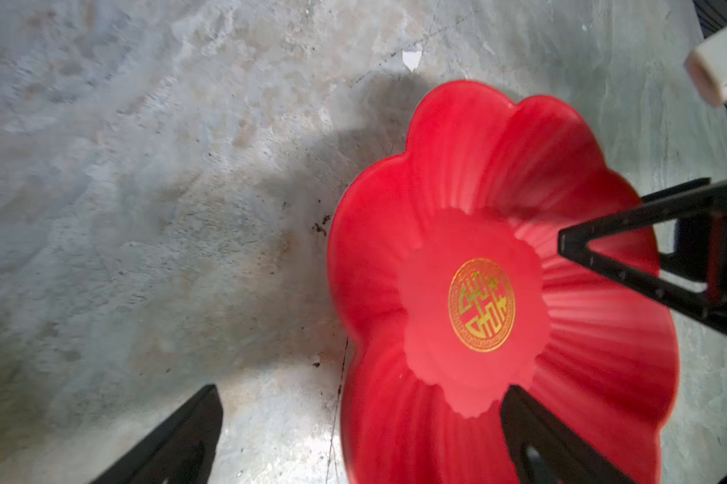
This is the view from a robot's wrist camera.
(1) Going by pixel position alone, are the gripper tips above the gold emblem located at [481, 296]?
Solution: No.
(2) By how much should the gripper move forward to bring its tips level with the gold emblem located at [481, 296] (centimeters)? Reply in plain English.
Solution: That'd be 10.2 centimetres.
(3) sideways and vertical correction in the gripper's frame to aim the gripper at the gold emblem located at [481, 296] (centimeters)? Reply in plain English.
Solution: Shift 8.7 centimetres right and 4.3 centimetres down.
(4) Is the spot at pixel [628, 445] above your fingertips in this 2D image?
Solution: No.
